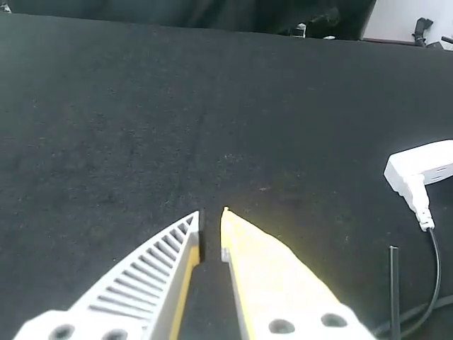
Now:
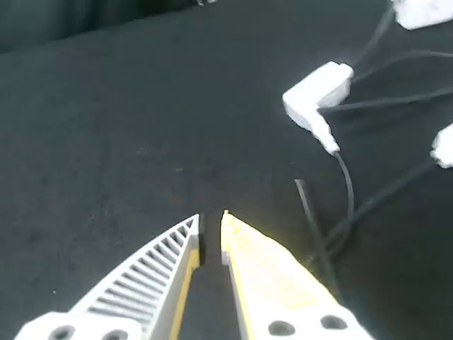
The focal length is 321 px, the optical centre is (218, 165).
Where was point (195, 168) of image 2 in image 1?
[279, 193]
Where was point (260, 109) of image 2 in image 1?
[359, 159]
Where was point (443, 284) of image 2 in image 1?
out of view
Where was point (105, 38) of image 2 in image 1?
[220, 41]
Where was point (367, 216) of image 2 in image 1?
[449, 308]
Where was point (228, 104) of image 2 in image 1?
[326, 142]
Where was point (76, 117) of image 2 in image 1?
[176, 104]
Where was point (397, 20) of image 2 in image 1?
out of view
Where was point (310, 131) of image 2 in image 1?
[407, 200]
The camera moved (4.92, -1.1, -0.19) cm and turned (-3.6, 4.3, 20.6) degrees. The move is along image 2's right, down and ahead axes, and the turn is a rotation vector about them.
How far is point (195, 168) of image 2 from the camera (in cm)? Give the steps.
In image 1: (279, 193)
Lens distortion: small
Without the rotation = (279, 193) rotated by (3.6, -4.3, -20.6) degrees = (257, 154)
Shift in x = 257 − 195 = 62 px
Pixels from centre = 257 − 218 = 39 px
Depth = (focal length × move right − pixels from centre × move ahead) / shift = (321 × 4.92 − 39 × (-0.19)) / 62 = (1579.32 − (-7.41)) / 62 = 1586.73 / 62 = 25.6 cm
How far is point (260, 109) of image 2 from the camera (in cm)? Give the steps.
In image 1: (359, 159)
Lens distortion: small
Without the rotation = (359, 159) rotated by (3.6, -4.3, -20.6) degrees = (318, 96)
Shift in x = 318 − 260 = 58 px
Pixels from centre = 318 − 218 = 100 px
Depth = (focal length × move right − pixels from centre × move ahead) / shift = (321 × 4.92 − 100 × (-0.19)) / 58 = (1579.32 − (-19)) / 58 = 1598.32 / 58 = 27.6 cm
